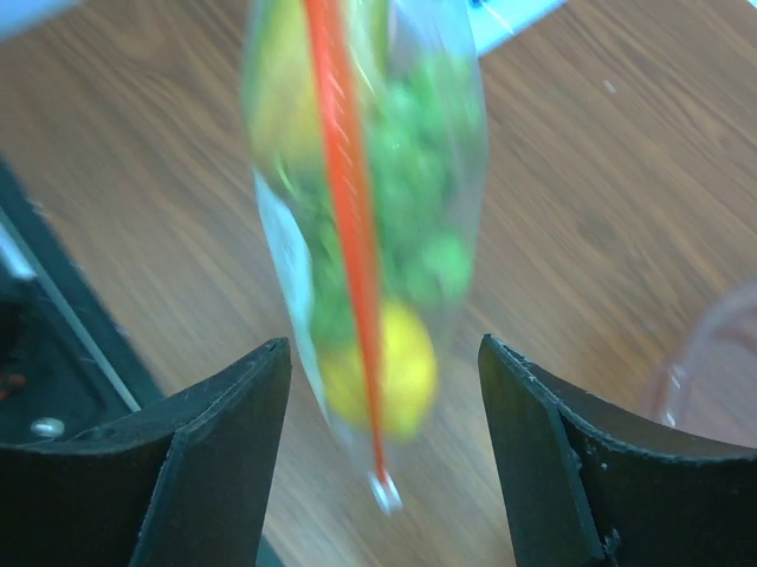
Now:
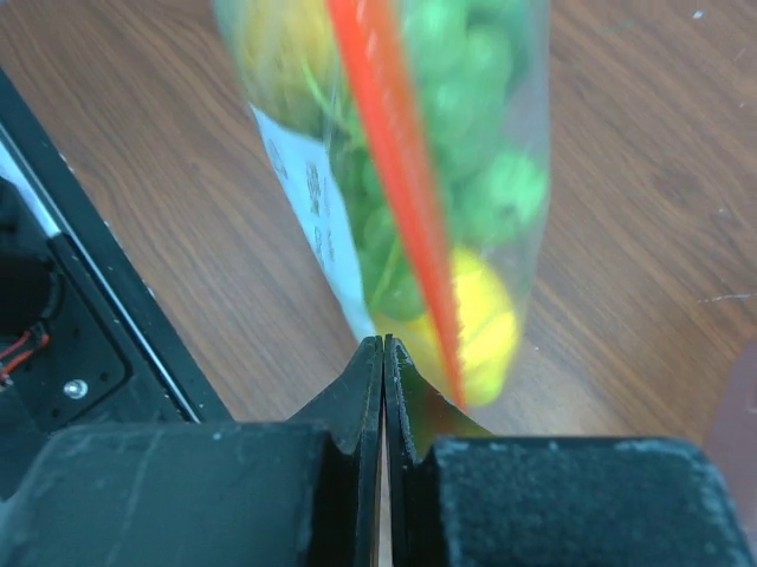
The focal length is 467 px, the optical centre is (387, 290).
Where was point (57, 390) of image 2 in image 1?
[27, 428]
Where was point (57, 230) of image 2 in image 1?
[29, 273]
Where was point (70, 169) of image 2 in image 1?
[43, 214]
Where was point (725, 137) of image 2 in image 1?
[635, 191]
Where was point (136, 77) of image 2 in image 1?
[110, 128]
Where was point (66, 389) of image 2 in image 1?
[35, 427]
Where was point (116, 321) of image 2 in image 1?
[88, 360]
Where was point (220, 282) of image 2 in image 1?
[191, 321]
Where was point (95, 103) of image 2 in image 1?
[68, 152]
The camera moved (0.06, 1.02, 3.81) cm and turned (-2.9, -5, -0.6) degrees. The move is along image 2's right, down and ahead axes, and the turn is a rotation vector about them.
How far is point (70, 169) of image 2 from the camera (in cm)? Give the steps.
Match in image 1: (43, 214)
Lens distortion: small
Corrected for the turn = (43, 214) rotated by (2.9, 5, 0.6) degrees = (100, 191)
Disparity in x = 100 - 70 = 30 px
Pixels from centre = 100 - 387 = -287 px
Depth = (focal length * move right - pixels from centre * move ahead) / disparity = (467 * 0.06 - (-287) * 3.81) / 30 = (28.02 - (-1093.47)) / 30 = 1121.49 / 30 = 37.4 cm
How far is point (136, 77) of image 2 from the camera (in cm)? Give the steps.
Match in image 1: (110, 128)
Lens distortion: small
Corrected for the turn = (110, 128) rotated by (2.9, 5, 0.6) degrees = (160, 107)
Disparity in y = 107 - 77 = 30 px
Pixels from centre = 107 - 290 = -183 px
Depth = (focal length * move down - pixels from centre * move ahead) / disparity = (467 * 1.02 - (-183) * 3.81) / 30 = (476.34 - (-697.23)) / 30 = 1173.57 / 30 = 39.1 cm
